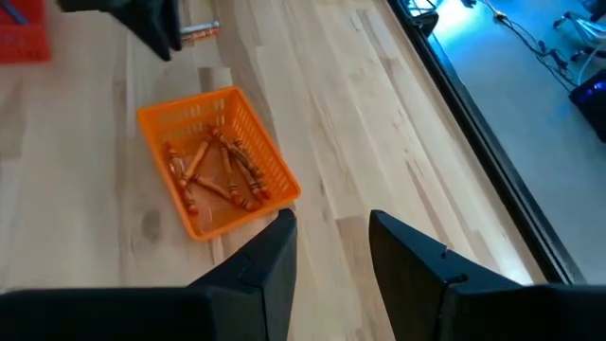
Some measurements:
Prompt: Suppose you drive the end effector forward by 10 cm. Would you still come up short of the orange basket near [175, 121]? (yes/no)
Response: yes

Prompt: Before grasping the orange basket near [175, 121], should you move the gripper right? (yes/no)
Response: no

